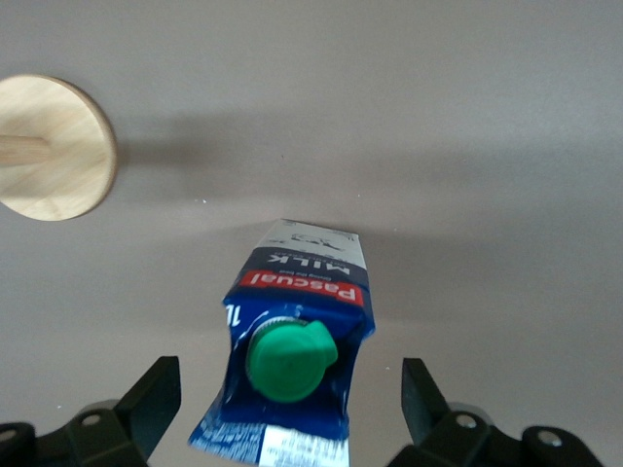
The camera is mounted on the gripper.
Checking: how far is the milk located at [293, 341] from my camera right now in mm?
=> 149 mm
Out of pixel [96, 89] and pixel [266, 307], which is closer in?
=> pixel [266, 307]
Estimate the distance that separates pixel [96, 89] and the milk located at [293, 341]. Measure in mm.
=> 300 mm
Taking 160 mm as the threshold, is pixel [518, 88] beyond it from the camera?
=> yep
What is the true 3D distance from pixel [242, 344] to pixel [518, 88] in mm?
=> 304 mm
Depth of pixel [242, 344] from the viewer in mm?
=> 157 mm
